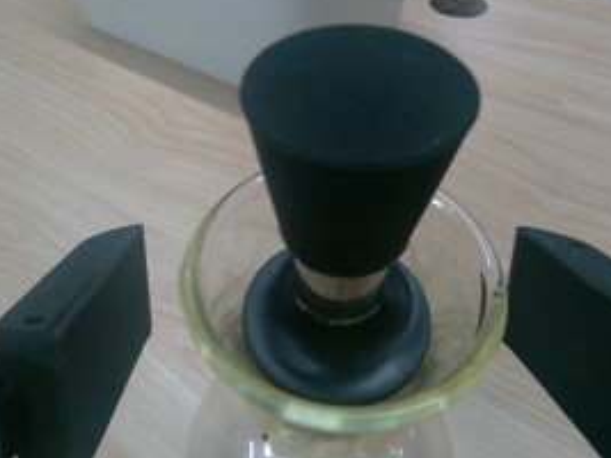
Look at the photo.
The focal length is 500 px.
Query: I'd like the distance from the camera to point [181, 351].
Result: approx. 228 millimetres
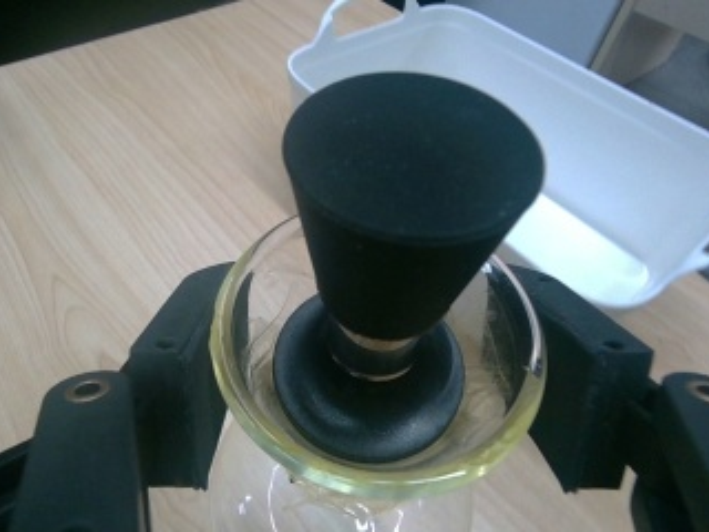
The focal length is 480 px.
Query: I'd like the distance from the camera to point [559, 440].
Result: approx. 78 millimetres
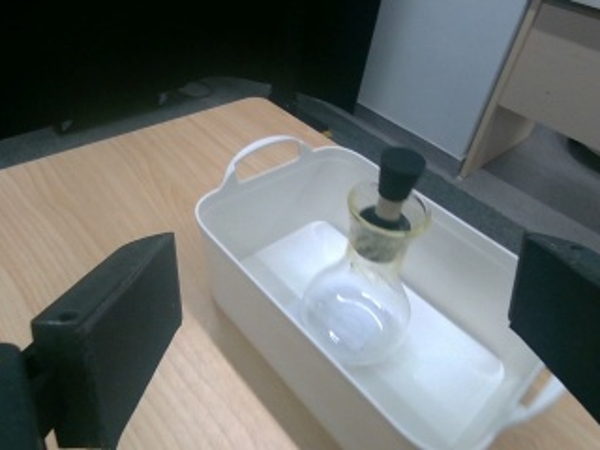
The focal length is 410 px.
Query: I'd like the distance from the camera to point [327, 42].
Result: approx. 1737 millimetres
